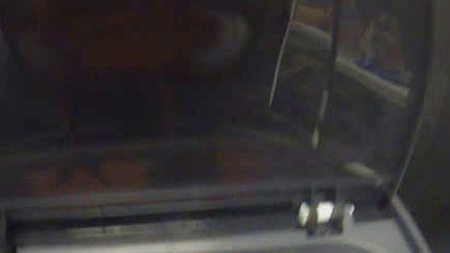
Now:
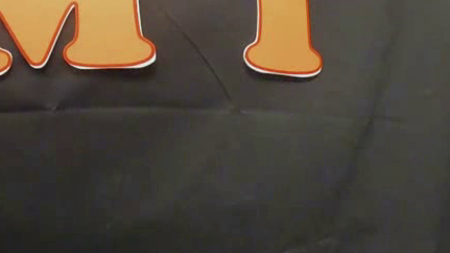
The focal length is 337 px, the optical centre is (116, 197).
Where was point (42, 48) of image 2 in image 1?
out of view
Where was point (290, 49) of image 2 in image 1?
out of view
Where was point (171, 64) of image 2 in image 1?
out of view
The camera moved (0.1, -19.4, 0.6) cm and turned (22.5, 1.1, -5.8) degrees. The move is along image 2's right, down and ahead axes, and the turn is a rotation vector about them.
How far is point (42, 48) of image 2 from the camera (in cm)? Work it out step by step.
Same point in image 1: out of view, so can't triangulate
Estimated depth ≈ 51.3 cm
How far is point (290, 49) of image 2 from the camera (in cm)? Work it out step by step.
Same point in image 1: out of view, so can't triangulate
Estimated depth ≈ 48.6 cm
